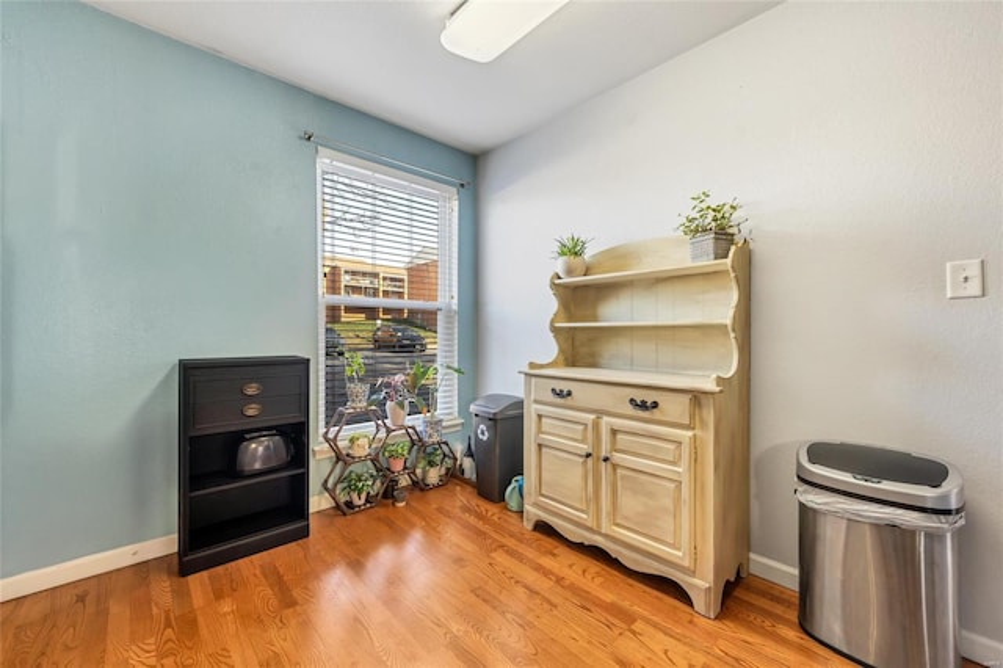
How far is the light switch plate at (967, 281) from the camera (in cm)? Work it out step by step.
Opposite edges: (965, 259), (965, 299)
True size ≈ 14.1 cm
Apparent size = 299 - 259 = 40 px
Focal length ≈ 410 px
Depth = focal length · true size / apparent size = 410 · 14.1 / 40 = 144.5 cm
